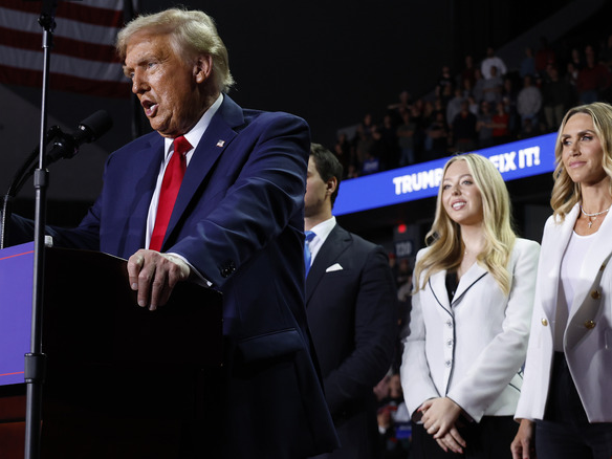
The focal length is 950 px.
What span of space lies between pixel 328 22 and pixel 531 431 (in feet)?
55.8

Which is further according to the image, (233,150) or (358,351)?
(358,351)

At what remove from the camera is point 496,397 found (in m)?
3.22

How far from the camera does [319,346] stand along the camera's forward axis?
3.58 m

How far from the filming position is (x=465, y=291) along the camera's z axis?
3.35 meters

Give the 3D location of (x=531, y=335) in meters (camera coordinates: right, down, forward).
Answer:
(0.69, 0.33, 2.93)

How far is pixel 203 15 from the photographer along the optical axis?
2244 mm

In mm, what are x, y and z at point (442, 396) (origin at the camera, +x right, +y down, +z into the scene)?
(471, 576, 3288)

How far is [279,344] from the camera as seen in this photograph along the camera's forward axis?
6.06 ft

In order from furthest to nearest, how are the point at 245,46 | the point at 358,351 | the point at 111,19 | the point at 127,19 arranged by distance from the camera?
the point at 245,46 > the point at 111,19 > the point at 127,19 > the point at 358,351

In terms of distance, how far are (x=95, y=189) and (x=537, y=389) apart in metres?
14.3

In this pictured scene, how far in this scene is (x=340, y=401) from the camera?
3438 mm

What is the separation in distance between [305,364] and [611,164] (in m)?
1.41

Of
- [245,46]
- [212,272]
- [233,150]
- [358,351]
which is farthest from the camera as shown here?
[245,46]

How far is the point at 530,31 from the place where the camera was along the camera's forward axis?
19.5m

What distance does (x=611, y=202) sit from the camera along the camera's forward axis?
2.89m

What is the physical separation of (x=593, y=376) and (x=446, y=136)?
40.8ft

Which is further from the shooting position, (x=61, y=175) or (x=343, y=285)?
(x=61, y=175)

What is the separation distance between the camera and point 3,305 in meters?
1.53

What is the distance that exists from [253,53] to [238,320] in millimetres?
17121

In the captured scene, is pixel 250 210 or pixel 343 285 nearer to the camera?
pixel 250 210

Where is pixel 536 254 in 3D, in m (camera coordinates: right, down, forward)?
(0.82, 0.09, 3.41)

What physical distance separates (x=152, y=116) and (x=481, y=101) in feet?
43.9
